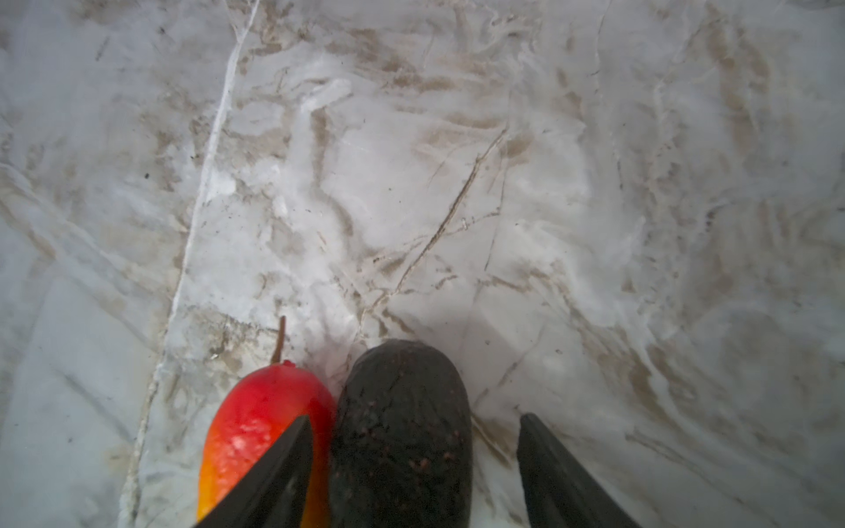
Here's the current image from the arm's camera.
Q: Is the gripper's right side, from the camera's view, the side facing the red-orange mango near column 255, row 420?
A: no
Q: With x increasing to the right across the image, is the x-coordinate of the red-orange mango near column 255, row 420 greater than that of the blackish avocado near column 402, row 425?
A: no
